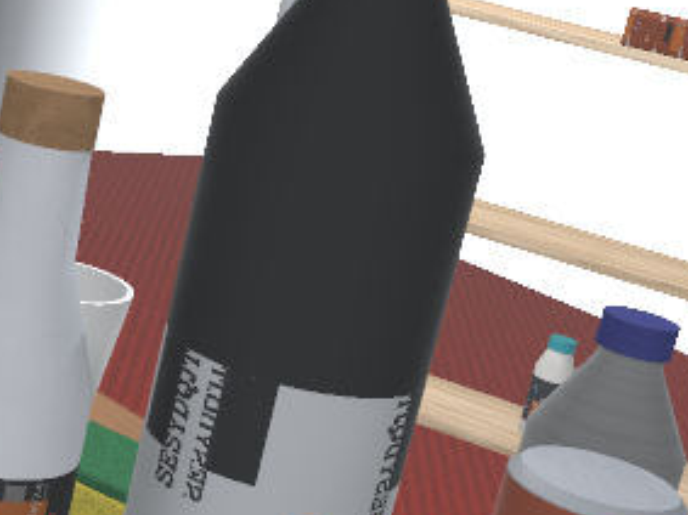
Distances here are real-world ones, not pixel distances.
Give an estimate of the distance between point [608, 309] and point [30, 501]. 270 millimeters.
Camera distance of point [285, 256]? 550 millimeters.
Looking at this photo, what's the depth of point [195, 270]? 571 millimeters.
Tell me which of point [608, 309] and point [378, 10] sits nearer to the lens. Point [378, 10].
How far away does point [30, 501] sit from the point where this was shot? 542 millimeters.
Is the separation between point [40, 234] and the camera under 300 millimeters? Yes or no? No.
